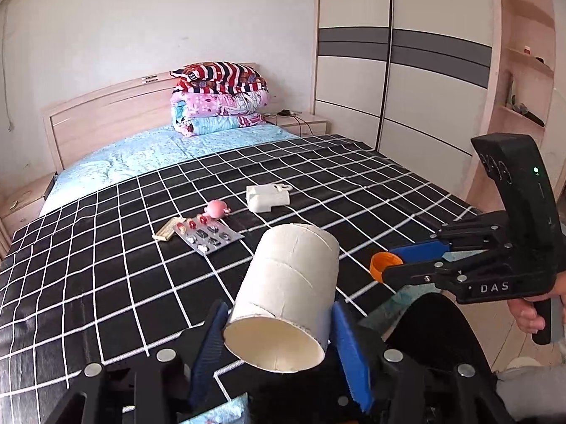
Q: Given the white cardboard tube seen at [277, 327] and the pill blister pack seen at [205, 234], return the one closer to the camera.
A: The white cardboard tube is closest.
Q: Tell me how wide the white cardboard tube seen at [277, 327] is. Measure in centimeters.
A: 4.4 centimetres or so.
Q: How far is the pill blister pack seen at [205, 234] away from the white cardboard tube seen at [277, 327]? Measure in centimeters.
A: approx 23.8 centimetres
